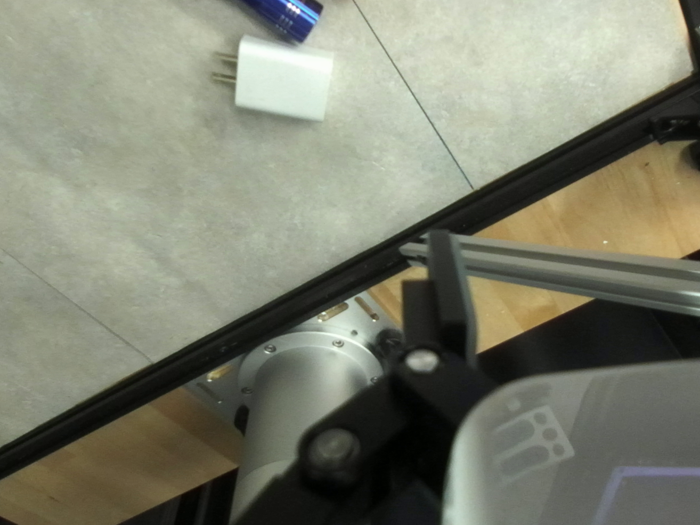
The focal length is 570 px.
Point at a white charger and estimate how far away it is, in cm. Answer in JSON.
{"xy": [280, 80], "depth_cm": 32.5}
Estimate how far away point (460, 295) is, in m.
0.119
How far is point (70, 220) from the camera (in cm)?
39.5
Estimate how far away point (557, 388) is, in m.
0.080
